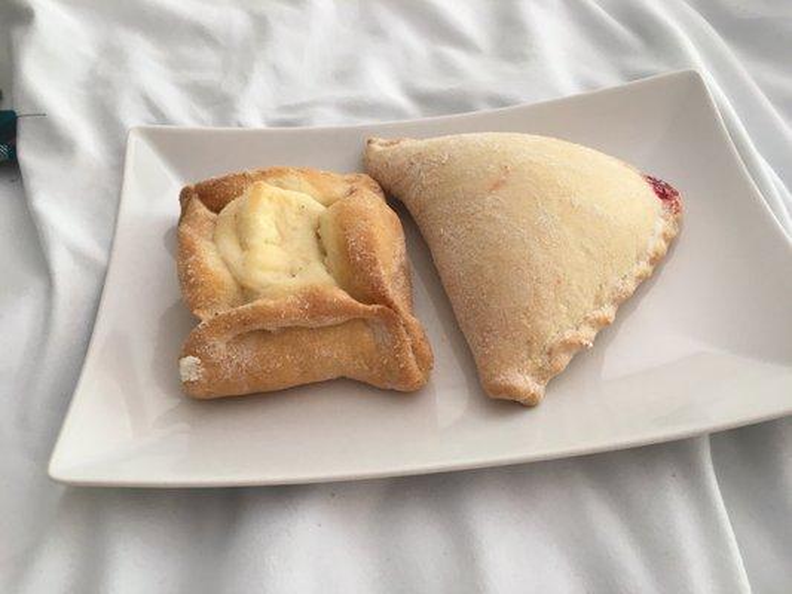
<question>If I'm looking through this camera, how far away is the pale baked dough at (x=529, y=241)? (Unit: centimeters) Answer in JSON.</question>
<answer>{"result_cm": 46.8}</answer>
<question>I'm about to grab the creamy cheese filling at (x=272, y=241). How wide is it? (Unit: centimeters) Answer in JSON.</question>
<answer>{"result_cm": 4.2}</answer>
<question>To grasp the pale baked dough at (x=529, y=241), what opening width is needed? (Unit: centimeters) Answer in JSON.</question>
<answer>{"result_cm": 11.1}</answer>
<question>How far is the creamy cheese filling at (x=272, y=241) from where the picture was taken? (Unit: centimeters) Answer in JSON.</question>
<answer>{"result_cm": 47.0}</answer>
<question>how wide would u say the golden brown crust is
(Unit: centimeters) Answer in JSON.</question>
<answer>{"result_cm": 8.0}</answer>
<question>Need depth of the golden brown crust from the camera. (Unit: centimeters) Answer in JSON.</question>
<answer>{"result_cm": 44.4}</answer>
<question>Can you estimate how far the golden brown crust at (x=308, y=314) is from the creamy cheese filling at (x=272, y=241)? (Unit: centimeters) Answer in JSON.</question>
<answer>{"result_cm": 4.0}</answer>
